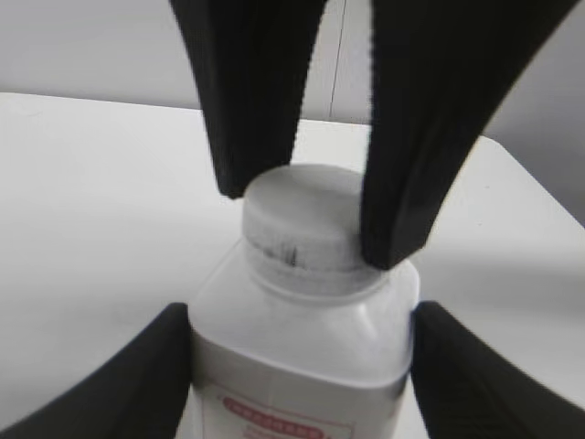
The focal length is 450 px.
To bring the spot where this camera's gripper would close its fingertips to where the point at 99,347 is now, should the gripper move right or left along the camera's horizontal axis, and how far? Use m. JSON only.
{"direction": "left", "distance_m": 0.096}

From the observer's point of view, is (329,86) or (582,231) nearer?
(582,231)

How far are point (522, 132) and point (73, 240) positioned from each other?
490mm

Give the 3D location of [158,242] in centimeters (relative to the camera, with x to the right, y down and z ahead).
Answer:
(-8.8, 2.5, 29.8)

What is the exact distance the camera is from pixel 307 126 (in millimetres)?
510

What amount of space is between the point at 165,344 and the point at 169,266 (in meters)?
0.19

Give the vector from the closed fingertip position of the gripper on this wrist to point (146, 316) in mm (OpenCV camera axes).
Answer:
(-80, 24, 120)

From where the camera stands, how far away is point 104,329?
0.754 feet

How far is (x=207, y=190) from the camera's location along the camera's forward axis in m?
0.36

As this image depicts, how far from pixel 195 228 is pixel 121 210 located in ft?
0.19

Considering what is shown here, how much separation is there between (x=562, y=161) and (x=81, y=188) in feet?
1.75

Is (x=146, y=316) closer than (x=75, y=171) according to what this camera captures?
Yes

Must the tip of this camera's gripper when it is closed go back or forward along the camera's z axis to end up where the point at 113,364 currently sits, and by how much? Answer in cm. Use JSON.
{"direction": "back", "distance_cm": 3.1}

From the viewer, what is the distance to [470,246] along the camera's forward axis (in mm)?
325

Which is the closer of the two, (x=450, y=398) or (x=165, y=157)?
(x=450, y=398)

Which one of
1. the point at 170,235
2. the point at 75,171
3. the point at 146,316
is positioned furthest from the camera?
the point at 75,171

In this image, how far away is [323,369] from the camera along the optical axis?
10.0 cm

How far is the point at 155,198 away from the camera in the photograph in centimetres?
34.6

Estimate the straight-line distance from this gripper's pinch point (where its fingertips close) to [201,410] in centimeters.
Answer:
3.3

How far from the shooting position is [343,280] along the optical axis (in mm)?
103

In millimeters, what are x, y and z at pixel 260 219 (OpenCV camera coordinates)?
(-7, 3, 103)

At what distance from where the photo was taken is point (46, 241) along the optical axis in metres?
0.29

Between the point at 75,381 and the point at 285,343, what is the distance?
14.6 centimetres

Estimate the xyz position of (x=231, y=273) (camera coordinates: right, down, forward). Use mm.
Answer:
(-16, 18, 115)

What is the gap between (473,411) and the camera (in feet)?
0.28

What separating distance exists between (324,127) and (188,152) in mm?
165

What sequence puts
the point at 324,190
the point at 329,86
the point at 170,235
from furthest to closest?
the point at 329,86 → the point at 170,235 → the point at 324,190
